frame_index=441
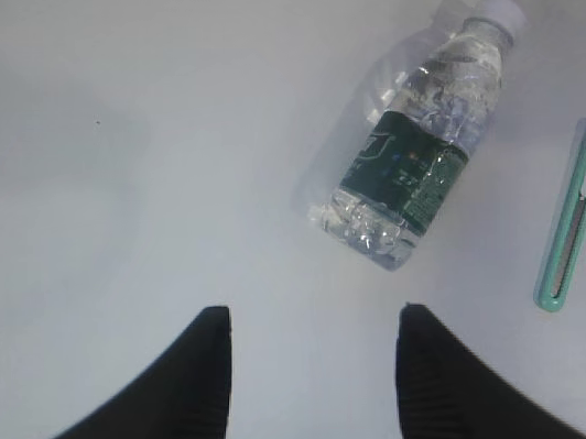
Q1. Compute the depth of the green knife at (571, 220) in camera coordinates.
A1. Roughly 35.4 cm

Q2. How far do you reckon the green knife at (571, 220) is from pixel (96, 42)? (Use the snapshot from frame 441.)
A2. Roughly 34.0 cm

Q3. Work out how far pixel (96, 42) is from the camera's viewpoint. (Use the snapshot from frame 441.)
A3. Roughly 37.3 cm

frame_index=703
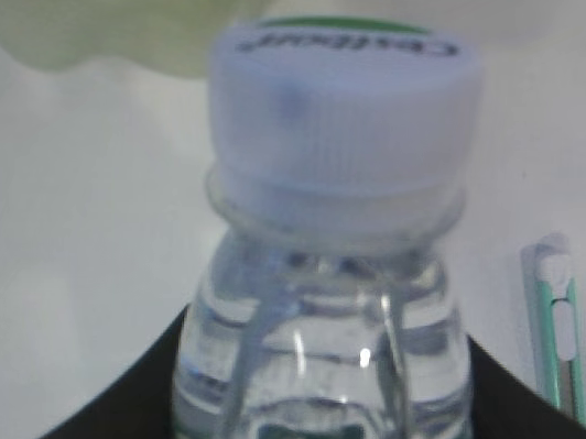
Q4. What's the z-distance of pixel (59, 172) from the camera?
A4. Roughly 29.4 cm

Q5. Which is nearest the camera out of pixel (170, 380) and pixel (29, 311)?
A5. Pixel (170, 380)

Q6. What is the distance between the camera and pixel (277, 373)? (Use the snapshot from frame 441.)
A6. Roughly 36.7 cm

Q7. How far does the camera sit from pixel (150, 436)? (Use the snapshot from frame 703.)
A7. Roughly 7.4 cm

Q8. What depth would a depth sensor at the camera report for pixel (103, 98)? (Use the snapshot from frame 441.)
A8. Roughly 37.2 cm

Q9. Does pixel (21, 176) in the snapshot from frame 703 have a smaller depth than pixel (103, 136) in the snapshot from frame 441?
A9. Yes

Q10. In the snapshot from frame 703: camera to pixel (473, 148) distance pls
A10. Roughly 26.7 cm

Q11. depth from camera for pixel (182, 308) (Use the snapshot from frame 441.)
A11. Roughly 36.9 cm

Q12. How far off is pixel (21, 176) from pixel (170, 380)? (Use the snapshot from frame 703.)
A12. Roughly 24.9 cm

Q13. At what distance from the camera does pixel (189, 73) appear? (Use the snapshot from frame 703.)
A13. Roughly 27.9 cm

